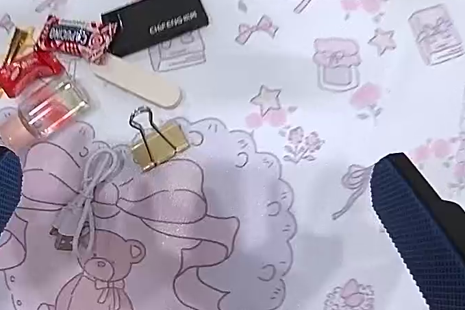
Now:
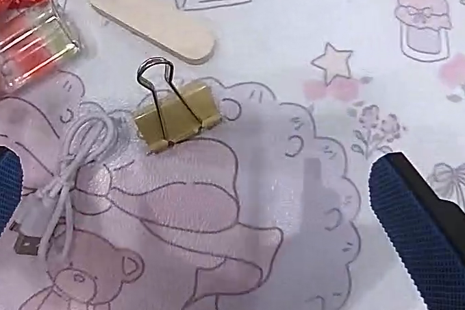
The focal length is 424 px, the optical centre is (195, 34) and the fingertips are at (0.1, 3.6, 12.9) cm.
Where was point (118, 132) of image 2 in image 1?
[120, 159]
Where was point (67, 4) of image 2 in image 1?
[76, 74]
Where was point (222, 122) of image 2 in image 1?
[190, 147]
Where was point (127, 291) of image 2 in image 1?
[135, 269]
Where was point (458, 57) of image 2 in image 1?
[366, 85]
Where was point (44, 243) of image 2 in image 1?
[75, 241]
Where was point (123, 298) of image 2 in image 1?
[133, 275]
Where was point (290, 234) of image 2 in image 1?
[244, 220]
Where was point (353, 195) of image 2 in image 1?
[287, 192]
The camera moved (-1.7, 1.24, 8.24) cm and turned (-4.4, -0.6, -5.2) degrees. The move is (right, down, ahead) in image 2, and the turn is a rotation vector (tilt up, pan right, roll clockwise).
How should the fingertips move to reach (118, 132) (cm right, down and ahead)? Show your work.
In image 1: (120, 159)
Lens distortion: too large to triangulate
Estimated depth ≈ 17.7 cm
Right of the camera = (x - centre x) · depth / focal length = (118 - 195) · 17.7 / 424 = -3.2 cm
Down from the camera = (y - centre y) · depth / focal length = (132 - 34) · 17.7 / 424 = 4.1 cm
Offset = (right, down, depth) - fingertips = (-3.2, 4.1, 17.7) - (0.1, 3.6, 12.9) = (-3.3, 0.5, 4.8) cm
Would closing now pinch that exact spot? no
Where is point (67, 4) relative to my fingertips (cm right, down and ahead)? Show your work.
In image 1: (76, 74)
Lens distortion: small
With the camera's turn undone = (76, 74) rotated by (4.4, 0.6, 5.2) degrees = (80, 31)
Parallax in y = 31 - 4 = 27 px
Pixels from centre = 31 - 34 = -3 px
Depth = (focal length · move down - pixels from centre · move ahead) / parallax = (424 · 1.24 - (-3) · 8.24) / 27 = (525.76 - (-24.72)) / 27 = 550.48 / 27 = 20.4 cm
Right of the camera ≈ -6.4 cm
Down from the camera ≈ -1.5 cm
Offset = (right, down, depth) - fingertips = (-6.4, -1.5, 20.4) - (0.1, 3.6, 12.9) = (-6.5, -5.1, 7.5) cm
Would closing now pinch that exact spot? no
